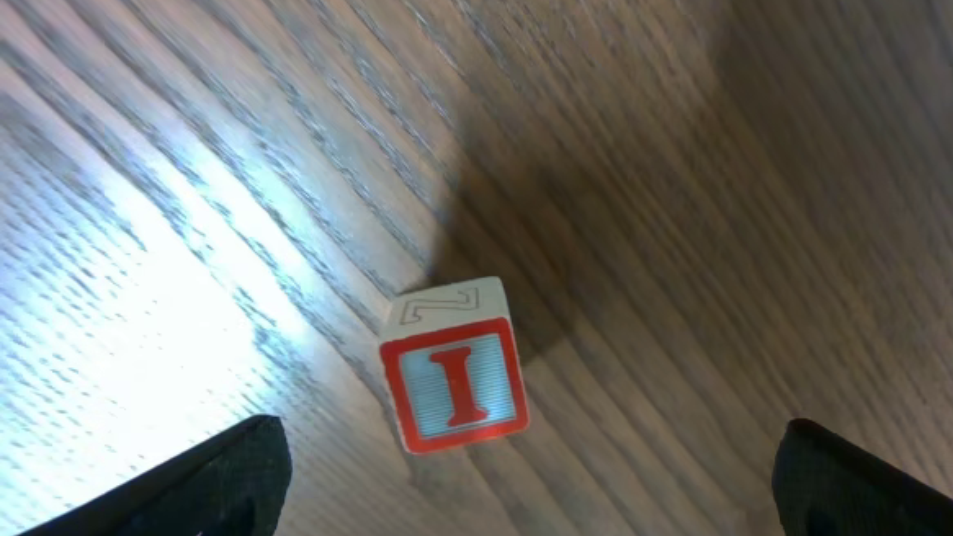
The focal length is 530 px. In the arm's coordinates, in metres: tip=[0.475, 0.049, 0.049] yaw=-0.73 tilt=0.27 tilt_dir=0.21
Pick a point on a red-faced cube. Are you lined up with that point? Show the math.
Red-faced cube: at (448, 343)
Going straight down, the gripper lands at: (503, 375)
Error right in the image ≈ -0.013 m
Error up in the image ≈ 0.009 m
Image right, in the arm's axes = (cos(yaw), sin(yaw)) = (cos(-0.73), sin(-0.73)) = (0.745, -0.667)
Image up, in the arm's axes = (-sin(yaw), cos(yaw)) = (0.667, 0.745)
Move = error right × image right + error up × image up = -0.013 × (0.745, -0.667) + 0.009 × (0.667, 0.745) = (-0.004, 0.015) m
Goal = tip + move = (0.475, 0.049) + (-0.004, 0.015) = (0.471, 0.064) m
Length of the move = √((-0.004)² + 0.015²) = 0.016 m
Lined up (within 0.02 m)? 0.016 < 0.02, so yes
